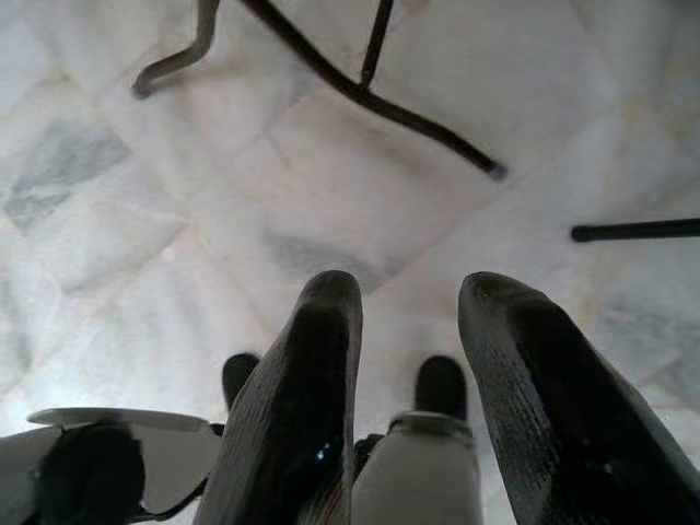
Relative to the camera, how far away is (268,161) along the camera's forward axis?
2.353ft

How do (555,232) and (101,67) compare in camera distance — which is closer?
(555,232)

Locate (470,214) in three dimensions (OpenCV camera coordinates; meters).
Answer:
(0.178, -0.065, 0.652)

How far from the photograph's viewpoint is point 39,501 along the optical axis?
0.915 ft

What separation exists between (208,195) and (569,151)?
1.853 ft

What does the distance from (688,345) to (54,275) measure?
0.984m

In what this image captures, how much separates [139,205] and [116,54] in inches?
12.76

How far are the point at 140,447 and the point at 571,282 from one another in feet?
1.848

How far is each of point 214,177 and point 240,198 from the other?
0.198ft

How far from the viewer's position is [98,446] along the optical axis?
32.4 cm

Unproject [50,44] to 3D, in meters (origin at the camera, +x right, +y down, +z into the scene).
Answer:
(-0.593, -0.426, 0.871)

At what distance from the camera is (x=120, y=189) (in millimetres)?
761

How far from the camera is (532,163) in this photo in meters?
0.652

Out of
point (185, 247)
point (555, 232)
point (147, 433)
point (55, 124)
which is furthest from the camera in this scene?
point (55, 124)

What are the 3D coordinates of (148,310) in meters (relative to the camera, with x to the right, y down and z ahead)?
(-0.326, 0.083, 0.712)

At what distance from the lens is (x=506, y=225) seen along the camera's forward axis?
64.2 cm

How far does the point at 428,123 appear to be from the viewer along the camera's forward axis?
1.904 feet

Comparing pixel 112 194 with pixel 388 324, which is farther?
pixel 112 194

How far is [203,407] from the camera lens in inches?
26.40

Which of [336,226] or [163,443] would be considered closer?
[163,443]

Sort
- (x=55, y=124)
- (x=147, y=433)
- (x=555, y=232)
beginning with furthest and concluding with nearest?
(x=55, y=124), (x=555, y=232), (x=147, y=433)

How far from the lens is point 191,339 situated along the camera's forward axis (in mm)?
691

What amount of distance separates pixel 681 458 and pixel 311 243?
0.638m
